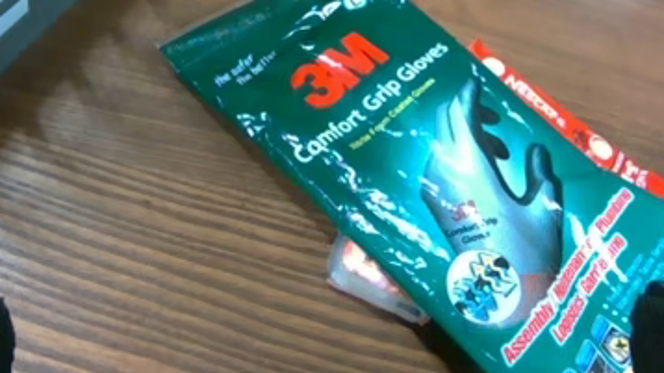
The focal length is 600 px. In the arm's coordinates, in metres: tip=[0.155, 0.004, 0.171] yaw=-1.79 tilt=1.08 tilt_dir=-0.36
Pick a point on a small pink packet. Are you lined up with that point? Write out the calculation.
Small pink packet: at (368, 275)
Spot straight below the gripper: below the picture
Offset right in the picture ≈ 0.065 m
Offset up in the picture ≈ 0.066 m
Picture right, in the arm's axes = (cos(yaw), sin(yaw)) = (cos(-1.79), sin(-1.79)) = (-0.217, -0.976)
Picture up, in the arm's axes = (-sin(yaw), cos(yaw)) = (0.976, -0.217)
Move = offset right × picture right + offset up × picture up = 0.065 × (-0.217, -0.976) + 0.066 × (0.976, -0.217) = (0.050, -0.078) m
Goal = tip + move = (0.155, 0.004) + (0.050, -0.078) = (0.205, -0.074) m
Length of the move = √(0.050² + (-0.078)²) = 0.093 m
Lined up (within 0.02 m)? 0.093 ≥ 0.02, so no
